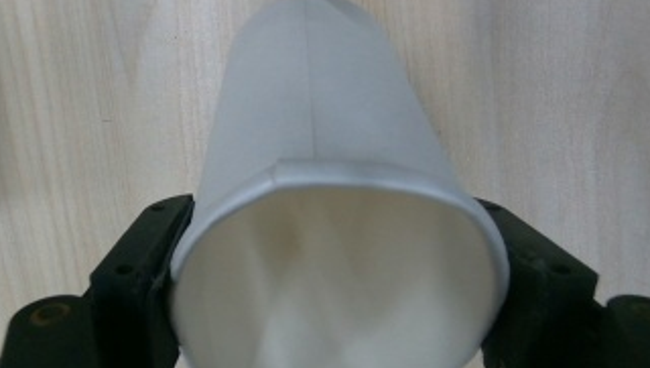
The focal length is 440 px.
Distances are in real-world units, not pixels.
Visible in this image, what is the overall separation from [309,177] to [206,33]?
0.497 feet

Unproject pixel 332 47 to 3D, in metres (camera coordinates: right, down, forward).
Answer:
(0.001, -0.027, 0.087)

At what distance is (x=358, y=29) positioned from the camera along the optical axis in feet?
0.329

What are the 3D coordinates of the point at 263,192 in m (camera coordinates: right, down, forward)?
(-0.008, 0.001, 0.055)

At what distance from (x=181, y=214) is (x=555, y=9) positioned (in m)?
0.166

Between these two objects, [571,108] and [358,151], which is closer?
[358,151]

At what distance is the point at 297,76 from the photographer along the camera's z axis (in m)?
0.076

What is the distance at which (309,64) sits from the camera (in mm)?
80

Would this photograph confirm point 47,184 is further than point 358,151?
Yes

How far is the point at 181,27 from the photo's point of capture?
0.604ft

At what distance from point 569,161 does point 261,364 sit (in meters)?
0.154

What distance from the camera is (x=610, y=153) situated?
7.10 inches

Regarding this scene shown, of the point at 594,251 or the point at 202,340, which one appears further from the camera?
the point at 594,251

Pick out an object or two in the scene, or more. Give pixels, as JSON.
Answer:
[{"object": "single paper cup", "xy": [332, 224]}]

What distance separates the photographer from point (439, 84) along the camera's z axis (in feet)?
0.595

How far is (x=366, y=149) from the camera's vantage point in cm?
6.1

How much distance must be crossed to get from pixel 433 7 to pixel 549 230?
10.0cm

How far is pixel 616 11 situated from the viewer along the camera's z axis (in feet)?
0.575
